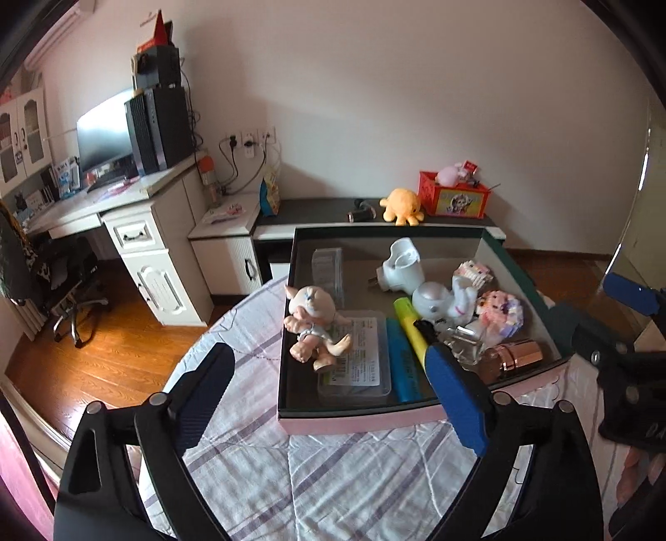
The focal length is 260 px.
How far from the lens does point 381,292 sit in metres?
0.29

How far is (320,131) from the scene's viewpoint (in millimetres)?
1057

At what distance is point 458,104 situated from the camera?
0.94 m

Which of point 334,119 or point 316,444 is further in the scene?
point 334,119

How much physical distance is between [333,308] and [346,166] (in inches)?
43.54

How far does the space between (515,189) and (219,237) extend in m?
1.65

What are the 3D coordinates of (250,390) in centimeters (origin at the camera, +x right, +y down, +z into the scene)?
(-7.0, 10.5, 20.8)

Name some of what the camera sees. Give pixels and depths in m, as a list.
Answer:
- pink block model (502,312): 0.209 m
- shallow box (358,420): 0.154 m
- yellow highlighter (410,325): 0.230 m
- rose-gold cylinder (516,356): 0.171 m
- blue highlighter (402,366): 0.203 m
- white plug-in light (402,262): 0.286 m

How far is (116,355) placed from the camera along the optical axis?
953 millimetres

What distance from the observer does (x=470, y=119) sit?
0.98 meters

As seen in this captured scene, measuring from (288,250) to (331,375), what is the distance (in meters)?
0.92

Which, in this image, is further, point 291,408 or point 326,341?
point 326,341

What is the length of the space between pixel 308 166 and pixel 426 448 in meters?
1.21

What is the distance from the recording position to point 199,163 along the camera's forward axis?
1.00 m

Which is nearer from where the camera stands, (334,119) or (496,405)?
(496,405)

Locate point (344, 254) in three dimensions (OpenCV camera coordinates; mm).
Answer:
(22, -26, 336)

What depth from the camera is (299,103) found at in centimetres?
96.8

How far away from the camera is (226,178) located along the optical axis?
3.780ft
